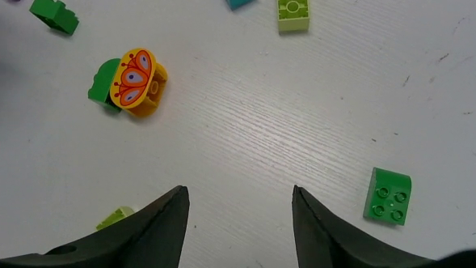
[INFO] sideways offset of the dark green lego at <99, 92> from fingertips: left: 147 mm
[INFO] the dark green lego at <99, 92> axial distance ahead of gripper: 164 mm
